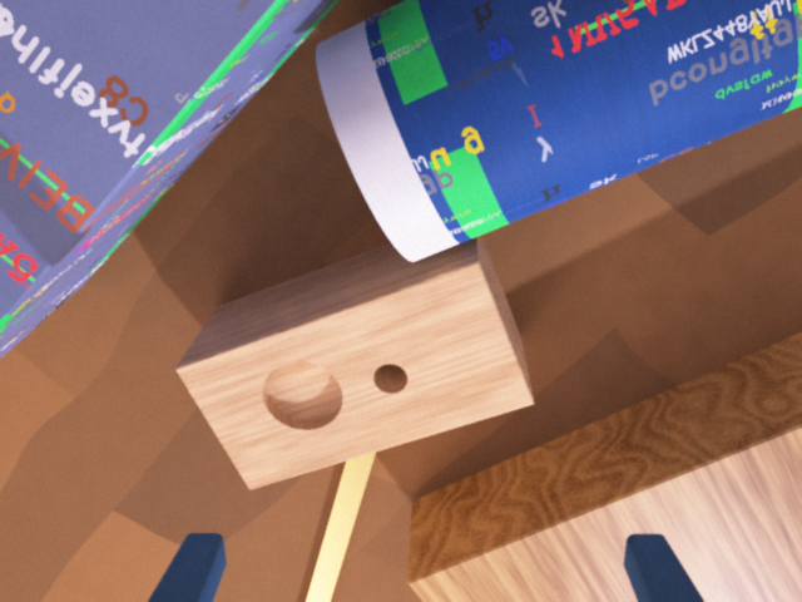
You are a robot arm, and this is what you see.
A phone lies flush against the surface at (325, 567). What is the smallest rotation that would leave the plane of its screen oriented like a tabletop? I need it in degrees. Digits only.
1
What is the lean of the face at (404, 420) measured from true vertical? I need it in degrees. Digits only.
90
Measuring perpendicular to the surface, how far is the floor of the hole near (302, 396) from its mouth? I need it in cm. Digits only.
0.6
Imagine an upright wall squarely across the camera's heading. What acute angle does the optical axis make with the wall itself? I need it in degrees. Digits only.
25
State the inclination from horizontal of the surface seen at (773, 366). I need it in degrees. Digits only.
90
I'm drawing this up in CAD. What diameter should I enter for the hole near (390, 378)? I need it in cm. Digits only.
1.1
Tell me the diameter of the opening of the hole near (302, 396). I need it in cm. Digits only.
2.7
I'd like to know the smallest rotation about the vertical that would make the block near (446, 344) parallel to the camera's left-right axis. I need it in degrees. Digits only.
22
